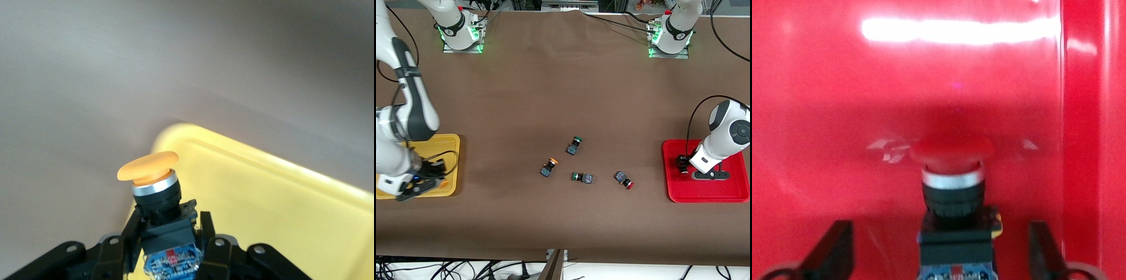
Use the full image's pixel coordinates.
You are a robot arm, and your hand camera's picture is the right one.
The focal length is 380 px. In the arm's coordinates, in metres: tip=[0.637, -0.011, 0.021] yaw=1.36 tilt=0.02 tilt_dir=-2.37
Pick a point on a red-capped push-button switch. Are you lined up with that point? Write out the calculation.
Red-capped push-button switch: at (953, 191)
Where the gripper would land: (940, 235)
Gap right in the image ≈ 0.007 m
Gap up in the image ≈ 0.021 m
Image right, in the arm's axes = (cos(yaw), sin(yaw)) = (cos(1.36), sin(1.36)) = (0.209, 0.978)
Image up, in the arm's axes = (-sin(yaw), cos(yaw)) = (-0.978, 0.209)
Move = gap right × image right + gap up × image up = 0.007 × (0.209, 0.978) + 0.021 × (-0.978, 0.209) = (-0.019, 0.011) m
New position = tip + move = (0.637, -0.011) + (-0.019, 0.011) = (0.618, 0.000) m
Distance to move = √((-0.019)² + 0.011²) = 0.022 m
Lined up (within 0.02 m)? 0.022 ≥ 0.02, so no
